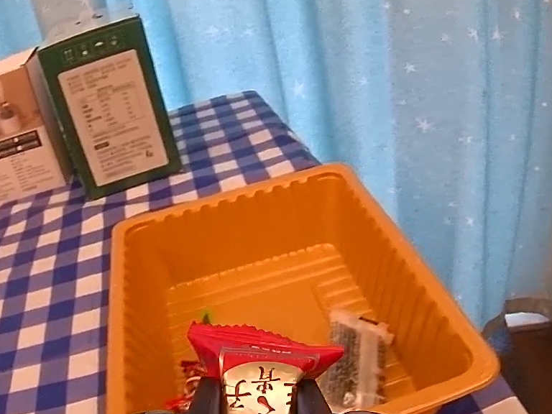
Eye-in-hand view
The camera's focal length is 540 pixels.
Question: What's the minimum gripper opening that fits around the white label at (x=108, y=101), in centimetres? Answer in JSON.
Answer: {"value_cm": 9.4}

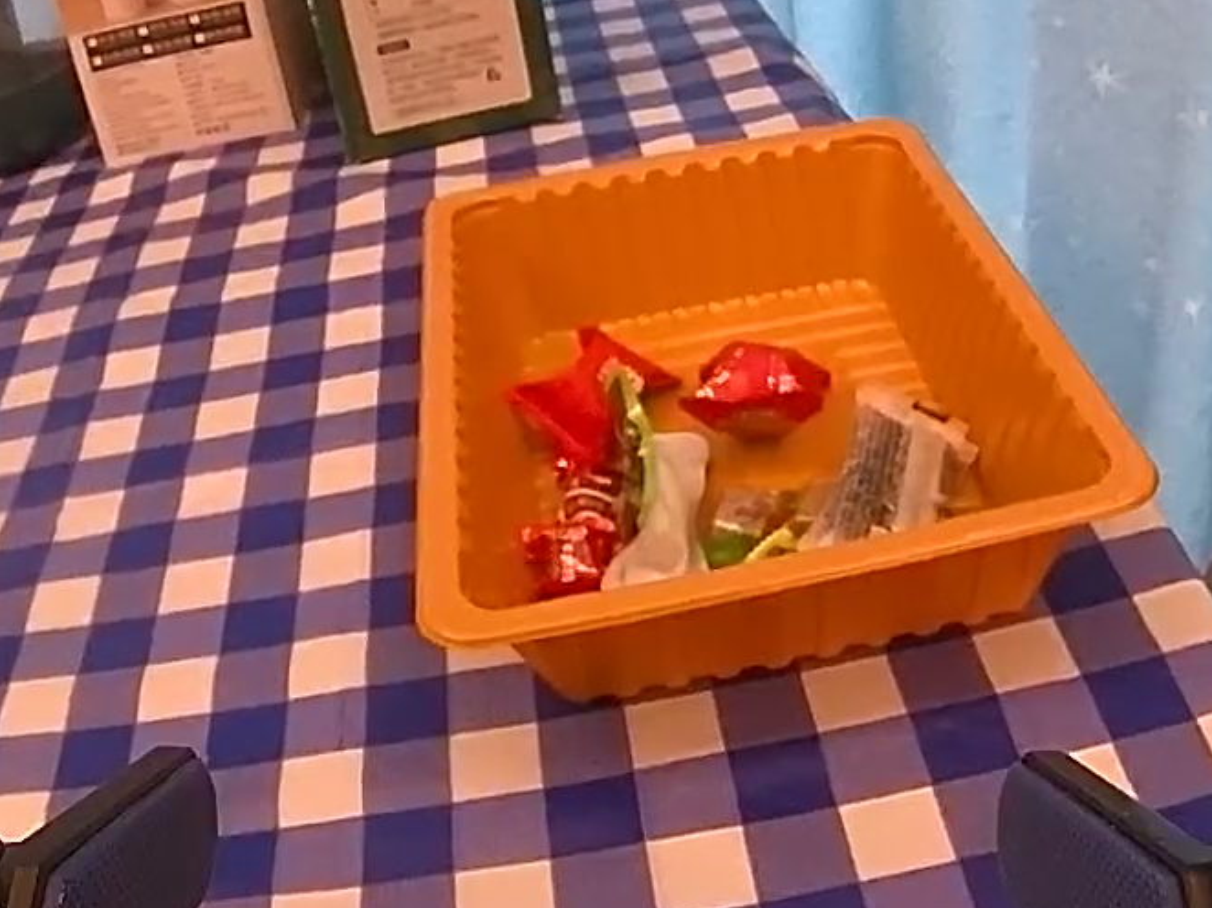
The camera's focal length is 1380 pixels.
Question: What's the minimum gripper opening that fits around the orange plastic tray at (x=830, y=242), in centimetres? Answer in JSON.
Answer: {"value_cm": 21.7}

